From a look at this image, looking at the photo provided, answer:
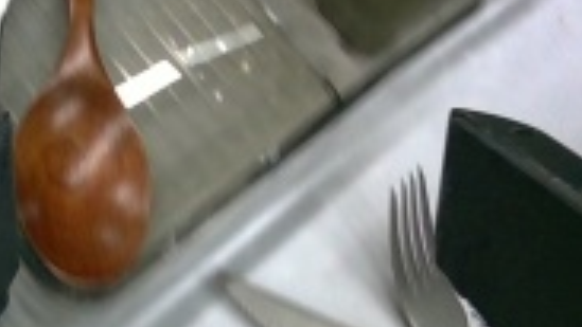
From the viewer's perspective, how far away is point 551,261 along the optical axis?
0.084m

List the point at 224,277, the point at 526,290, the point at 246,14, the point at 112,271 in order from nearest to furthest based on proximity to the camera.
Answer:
the point at 526,290
the point at 112,271
the point at 224,277
the point at 246,14

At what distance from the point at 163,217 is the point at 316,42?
0.330ft

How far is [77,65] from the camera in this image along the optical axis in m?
0.207

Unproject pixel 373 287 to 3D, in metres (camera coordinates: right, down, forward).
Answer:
(0.027, 0.042, 0.247)

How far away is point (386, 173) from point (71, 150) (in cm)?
12.5

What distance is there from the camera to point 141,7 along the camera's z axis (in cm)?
24.3

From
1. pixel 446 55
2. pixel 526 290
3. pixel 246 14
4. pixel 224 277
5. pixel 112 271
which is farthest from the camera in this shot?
pixel 446 55

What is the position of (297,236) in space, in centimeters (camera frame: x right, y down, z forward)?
(0.1, 2.4, 24.0)

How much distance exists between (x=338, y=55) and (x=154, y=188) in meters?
0.100

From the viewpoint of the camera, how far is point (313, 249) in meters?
0.241

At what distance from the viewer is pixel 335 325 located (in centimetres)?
23.3

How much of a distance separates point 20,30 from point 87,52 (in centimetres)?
2.7

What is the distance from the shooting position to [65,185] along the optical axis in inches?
7.25

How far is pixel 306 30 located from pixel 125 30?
0.076 metres

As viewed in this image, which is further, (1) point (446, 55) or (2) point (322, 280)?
(1) point (446, 55)

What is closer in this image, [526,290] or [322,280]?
[526,290]

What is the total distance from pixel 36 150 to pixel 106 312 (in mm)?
52

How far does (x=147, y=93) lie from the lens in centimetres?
23.2

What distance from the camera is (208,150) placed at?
0.235 metres

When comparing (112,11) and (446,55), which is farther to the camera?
(446,55)

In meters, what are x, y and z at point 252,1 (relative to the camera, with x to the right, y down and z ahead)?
(-0.015, -0.064, 0.269)

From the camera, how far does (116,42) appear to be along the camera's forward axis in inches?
9.18
